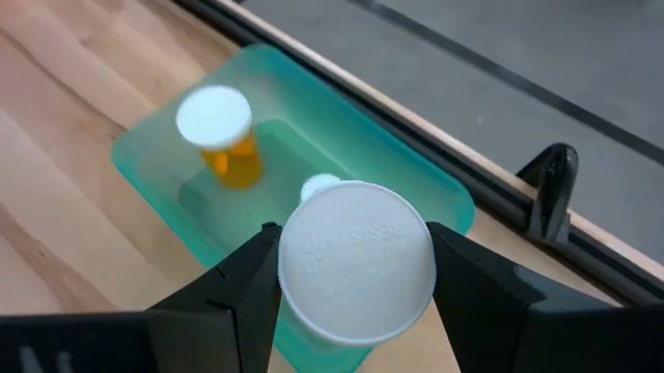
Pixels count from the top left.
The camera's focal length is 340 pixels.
Prompt: What's the camera depth reading for the spot at pixel (504, 64)? No need to be exact. Reply in plain English.
Response: 144 cm, roughly.

Prompt: How far is the medicine bottle at (355, 260) from where the picture was taken? No need to be exact. Reply in plain English.
Response: 9 cm, roughly.

Prompt: distance the medicine bottle at (355, 260) and the spot at pixel (503, 251)
No need to be exact. Reply in plain English.
Response: Around 19 cm, point to point.

Prompt: Okay, the spot at pixel (192, 123) versus the spot at pixel (515, 89): which one's closer to the camera? Reply in plain English.
Response: the spot at pixel (192, 123)

Prompt: depth from camera for the spot at pixel (275, 160)
No need to be exact. Reply in plain English.
Response: Roughly 27 cm from the viewpoint.

Prompt: What is the depth value of the spot at pixel (129, 191)? No need to be exact. Reply in plain English.
Response: Close to 25 cm.

Prompt: Work out how far the spot at pixel (503, 251) is from the camera's viewpoint. No need to be exact. Reply in plain English.
Response: Roughly 24 cm from the viewpoint.

